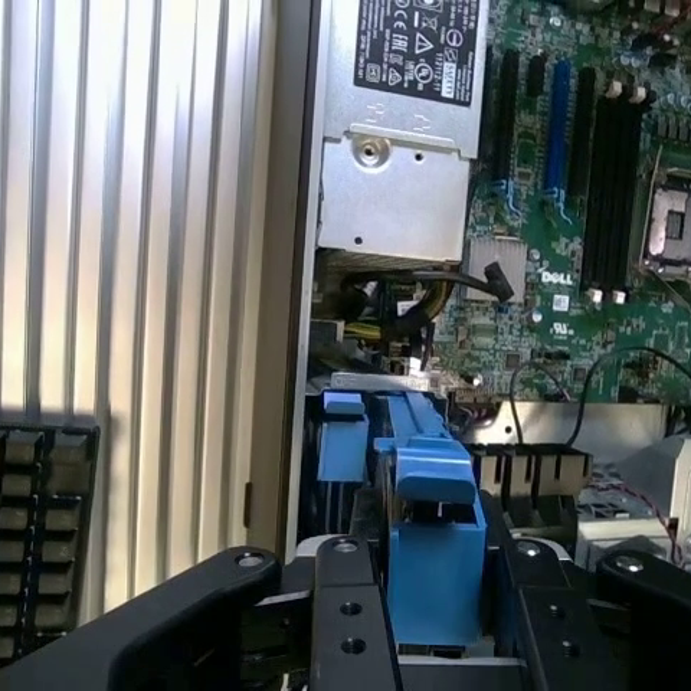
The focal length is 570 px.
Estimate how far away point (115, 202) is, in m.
0.361
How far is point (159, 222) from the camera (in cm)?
36.9
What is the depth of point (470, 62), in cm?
23.5
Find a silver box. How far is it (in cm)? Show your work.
Position in the image: (399, 150)
Edges: (325, 124), (478, 133)
Size in pixels = sqrt((478 - 325)^2 + (133 - 124)^2) = 153 px
Physical size: about 6.5 cm
Distance = focal length * physical size / size in pixels = 570 * 6.5 / 153 = 24.2 cm
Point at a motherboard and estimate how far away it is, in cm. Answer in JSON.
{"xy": [616, 231], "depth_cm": 43.3}
